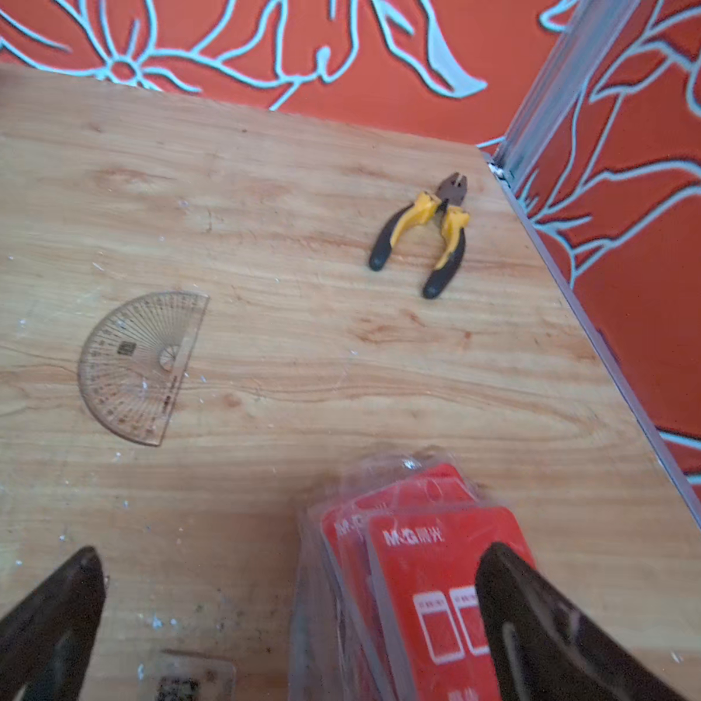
Estimate the left/right move needed to align the gripper with the protractor.
A: left: 4 inches B: right: 4 inches
A: left: 4 inches
How far in the gripper's pointing direction does the protractor lie beyond the fingertips?
A: 5 inches B: 3 inches C: 9 inches
A: 5 inches
